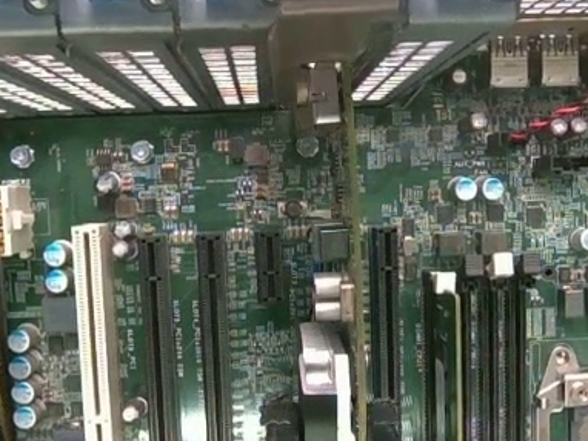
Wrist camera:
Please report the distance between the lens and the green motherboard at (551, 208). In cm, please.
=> That's 22.2 cm.
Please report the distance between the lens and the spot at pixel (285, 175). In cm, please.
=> Its depth is about 21.8 cm.
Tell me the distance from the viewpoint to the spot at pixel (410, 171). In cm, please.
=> About 21.9 cm.
